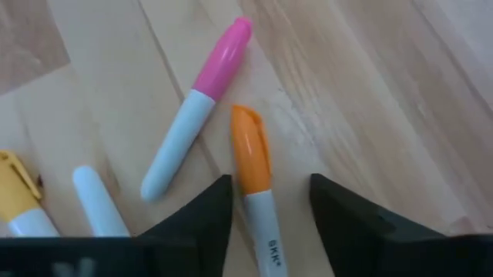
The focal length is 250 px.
Determine the left-right offset of the orange-capped marker at <254, 173> from the fingertips.
0.8 cm to the left

How would the gripper need to translate, in its own coordinates, for its tips to touch the pink-capped marker at <196, 108>?
2.9 cm to the left, 3.4 cm up, 0.5 cm back

